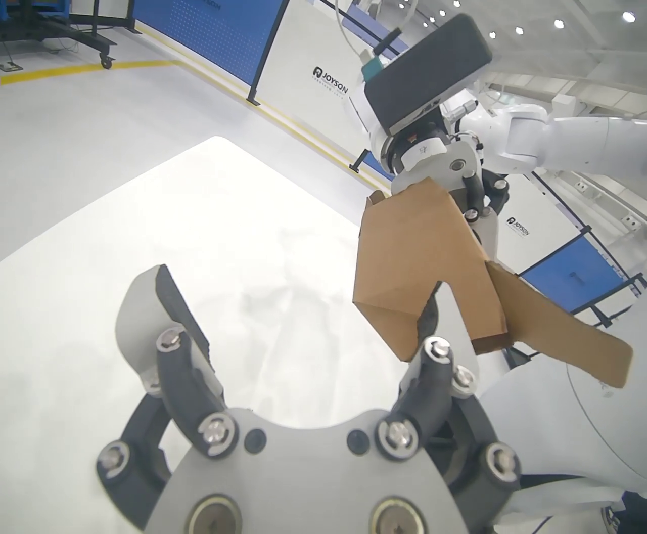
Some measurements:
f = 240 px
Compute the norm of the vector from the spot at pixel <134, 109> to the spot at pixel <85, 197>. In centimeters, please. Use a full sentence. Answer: The actual distance between the spot at pixel <134, 109> and the spot at pixel <85, 197> is close to 96.3 centimeters.
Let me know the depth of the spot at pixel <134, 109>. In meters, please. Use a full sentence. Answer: Along the camera's viewing axis, the spot at pixel <134, 109> is 1.535 meters out.
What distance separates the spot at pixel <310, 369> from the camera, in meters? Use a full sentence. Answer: The spot at pixel <310, 369> is at a depth of 0.351 meters.
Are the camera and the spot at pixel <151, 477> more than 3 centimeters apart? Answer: Yes.
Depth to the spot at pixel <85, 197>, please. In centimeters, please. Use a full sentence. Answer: The spot at pixel <85, 197> is at a depth of 99.0 centimeters.
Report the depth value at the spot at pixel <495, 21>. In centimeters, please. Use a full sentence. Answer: Along the camera's viewing axis, the spot at pixel <495, 21> is 375.6 centimeters out.
